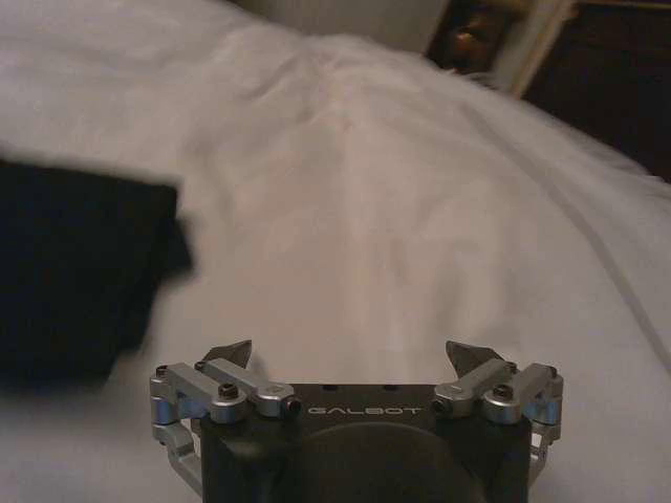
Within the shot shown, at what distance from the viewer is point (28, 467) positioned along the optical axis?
0.519 feet

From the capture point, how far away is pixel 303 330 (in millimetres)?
249

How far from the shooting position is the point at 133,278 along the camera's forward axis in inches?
9.05

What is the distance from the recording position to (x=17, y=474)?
0.156m

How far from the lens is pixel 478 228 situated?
0.323 meters

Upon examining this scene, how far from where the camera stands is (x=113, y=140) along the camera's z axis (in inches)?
14.31

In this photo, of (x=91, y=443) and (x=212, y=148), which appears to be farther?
(x=212, y=148)

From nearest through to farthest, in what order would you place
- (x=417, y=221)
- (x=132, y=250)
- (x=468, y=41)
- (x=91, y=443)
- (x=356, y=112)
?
(x=91, y=443) < (x=132, y=250) < (x=417, y=221) < (x=356, y=112) < (x=468, y=41)

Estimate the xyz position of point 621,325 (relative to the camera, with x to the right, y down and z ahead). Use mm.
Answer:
(194, 47, 271)

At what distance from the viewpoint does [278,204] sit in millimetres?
368

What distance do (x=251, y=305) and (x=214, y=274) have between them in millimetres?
36

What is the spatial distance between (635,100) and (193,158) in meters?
1.590

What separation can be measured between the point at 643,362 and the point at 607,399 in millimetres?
49

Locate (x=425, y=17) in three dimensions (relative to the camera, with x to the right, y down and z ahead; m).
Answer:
(0.757, -1.910, 3.266)

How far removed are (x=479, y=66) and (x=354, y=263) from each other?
96.00 inches

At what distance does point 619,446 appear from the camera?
0.210 meters

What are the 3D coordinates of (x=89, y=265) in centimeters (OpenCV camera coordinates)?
(-13.3, 0.6, 22.5)

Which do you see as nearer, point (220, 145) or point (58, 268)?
point (58, 268)

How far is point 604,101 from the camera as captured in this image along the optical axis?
149.6 centimetres

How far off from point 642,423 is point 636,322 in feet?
0.273

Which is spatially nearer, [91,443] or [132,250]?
[91,443]

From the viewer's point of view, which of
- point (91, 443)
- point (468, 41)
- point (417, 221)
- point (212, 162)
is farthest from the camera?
point (468, 41)

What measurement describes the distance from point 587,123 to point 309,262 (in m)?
1.668
